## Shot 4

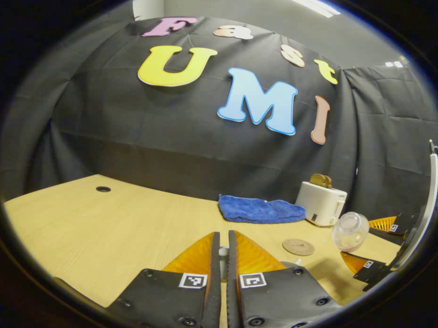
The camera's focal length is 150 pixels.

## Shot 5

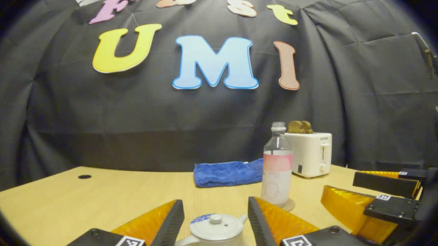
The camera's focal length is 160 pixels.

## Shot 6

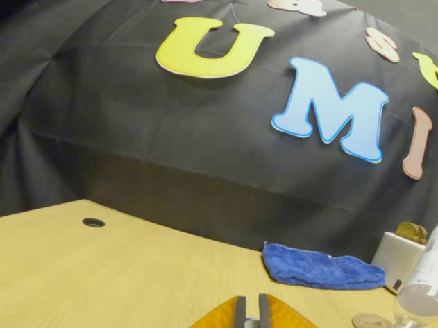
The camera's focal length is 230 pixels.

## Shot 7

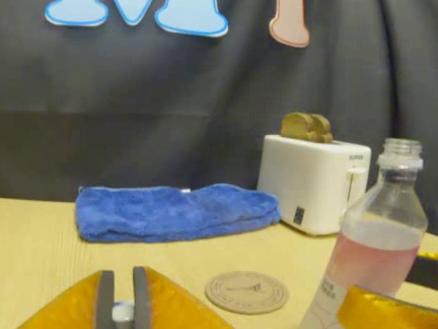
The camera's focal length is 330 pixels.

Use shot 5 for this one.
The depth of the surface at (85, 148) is fifty-seven centimetres.
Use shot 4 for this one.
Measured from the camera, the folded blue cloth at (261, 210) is fifty-four centimetres away.
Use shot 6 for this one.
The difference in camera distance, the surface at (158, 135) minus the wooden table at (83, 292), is forty-four centimetres.
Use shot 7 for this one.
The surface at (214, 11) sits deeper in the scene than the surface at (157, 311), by fifty-seven centimetres.
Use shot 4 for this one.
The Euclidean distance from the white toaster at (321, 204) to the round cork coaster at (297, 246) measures twenty-seven centimetres.
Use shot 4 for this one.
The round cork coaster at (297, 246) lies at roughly thirty-one centimetres from the camera.
